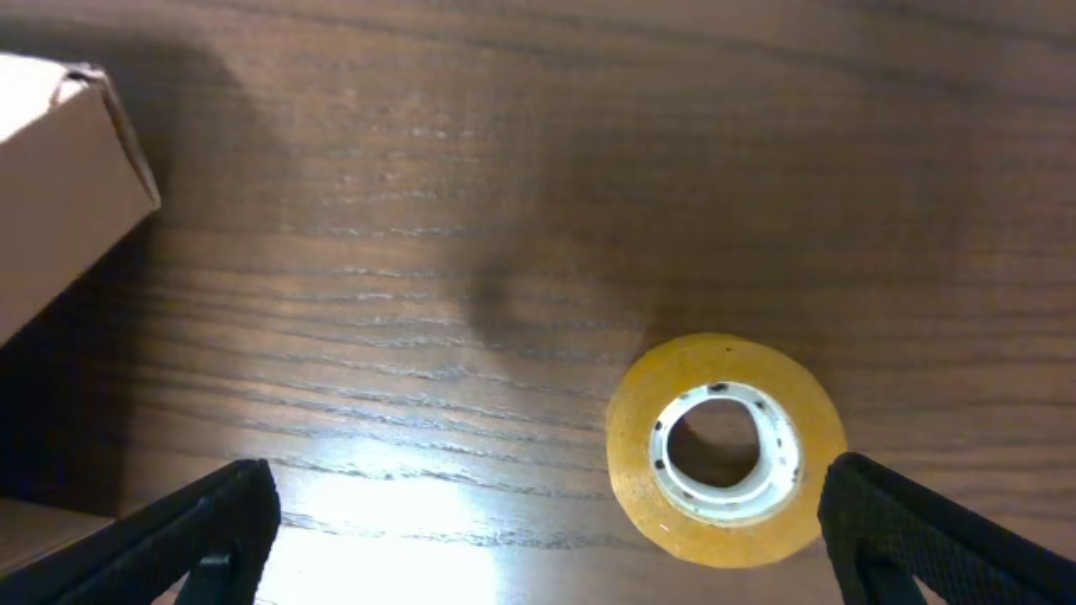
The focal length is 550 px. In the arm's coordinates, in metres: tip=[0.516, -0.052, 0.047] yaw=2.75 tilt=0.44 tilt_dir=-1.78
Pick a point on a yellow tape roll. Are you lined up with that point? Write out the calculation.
Yellow tape roll: at (737, 526)
Spot straight below the gripper: (551, 426)
Gap right in the picture ≈ 0.046 m
Gap up in the picture ≈ -0.020 m
Picture right, in the arm's axes = (cos(yaw), sin(yaw)) = (cos(2.75), sin(2.75)) = (-0.924, 0.382)
Picture up, in the arm's axes = (-sin(yaw), cos(yaw)) = (-0.382, -0.924)
Move = gap right * picture right + gap up * picture up = 0.046 * (-0.924, 0.382) + (-0.020) * (-0.382, -0.924) = (-0.035, 0.036) m
New position = tip + move = (0.516, -0.052) + (-0.035, 0.036) = (0.481, -0.016) m
Distance to move = sqrt((-0.035)^2 + 0.036^2) = 0.050 m
Lined up (within 0.02 m)? 0.050 >= 0.02, so no
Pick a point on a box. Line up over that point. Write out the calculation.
Box: at (79, 194)
Spot straight below the gripper: (551, 426)
Gap right in the picture ≈ -0.117 m
Gap up in the picture ≈ 0.061 m
Picture right, in the arm's axes = (cos(yaw), sin(yaw)) = (cos(2.75), sin(2.75)) = (-0.924, 0.382)
Picture up, in the arm's axes = (-sin(yaw), cos(yaw)) = (-0.382, -0.924)
Move = gap right * picture right + gap up * picture up = -0.117 * (-0.924, 0.382) + 0.061 * (-0.382, -0.924) = (0.085, -0.101) m
New position = tip + move = (0.516, -0.052) + (0.085, -0.101) = (0.601, -0.153) m
Distance to move = sqrt(0.085^2 + (-0.101)^2) = 0.132 m
Lined up before moving (within 0.02 m)? 0.132 >= 0.02, so no
